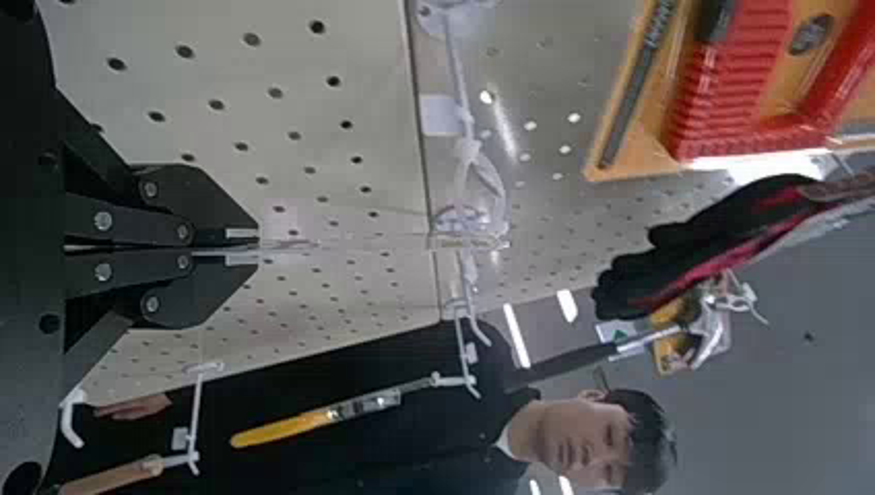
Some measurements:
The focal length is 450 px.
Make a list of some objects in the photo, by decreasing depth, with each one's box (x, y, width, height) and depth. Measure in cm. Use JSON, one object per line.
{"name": "yellow handled screwdriver", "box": [231, 373, 233, 77], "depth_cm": 45.2}
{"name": "black red glove", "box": [592, 175, 242, 145], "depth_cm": 27.7}
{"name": "red plastic tool case", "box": [665, 0, 210, 161], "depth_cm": 15.6}

